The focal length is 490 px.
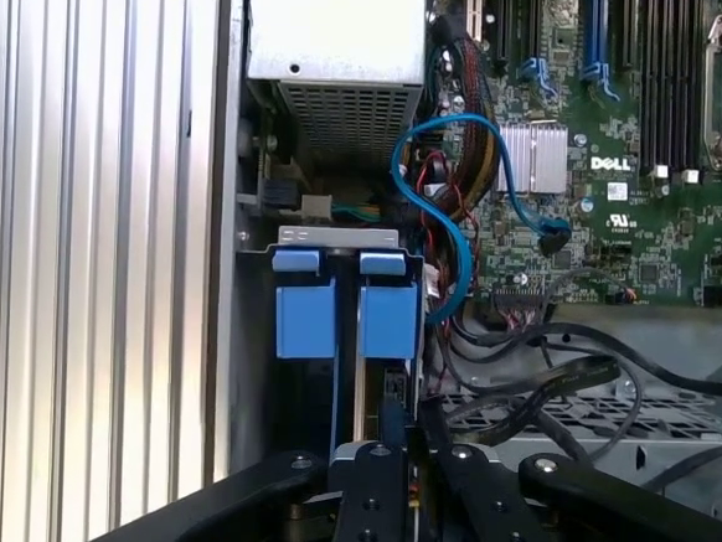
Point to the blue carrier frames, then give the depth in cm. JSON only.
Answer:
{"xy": [346, 315], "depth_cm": 19.1}

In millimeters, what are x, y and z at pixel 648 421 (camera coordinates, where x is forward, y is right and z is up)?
(271, 161, -84)

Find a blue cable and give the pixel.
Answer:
(462, 247)

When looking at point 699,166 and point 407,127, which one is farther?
point 699,166

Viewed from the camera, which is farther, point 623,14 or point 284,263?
point 623,14

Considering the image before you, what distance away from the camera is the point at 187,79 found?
331 millimetres

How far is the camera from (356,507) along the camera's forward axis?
8.8cm

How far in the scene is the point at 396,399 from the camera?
0.18m

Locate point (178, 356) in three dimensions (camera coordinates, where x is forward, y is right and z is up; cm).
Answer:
(32.6, -12.1, -5.7)

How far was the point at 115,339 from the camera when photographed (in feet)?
1.07

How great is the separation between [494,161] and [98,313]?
0.27m

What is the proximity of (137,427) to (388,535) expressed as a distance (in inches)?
11.61

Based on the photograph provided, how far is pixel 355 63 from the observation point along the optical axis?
171 mm

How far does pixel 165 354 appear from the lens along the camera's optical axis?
32.6 cm

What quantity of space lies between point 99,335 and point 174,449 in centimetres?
9.0

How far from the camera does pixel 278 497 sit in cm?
9.7

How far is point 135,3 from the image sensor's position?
330 millimetres

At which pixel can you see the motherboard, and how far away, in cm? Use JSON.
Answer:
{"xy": [617, 127], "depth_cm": 31.7}

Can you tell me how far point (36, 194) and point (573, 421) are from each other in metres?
0.36

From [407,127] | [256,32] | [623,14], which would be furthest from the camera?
[623,14]
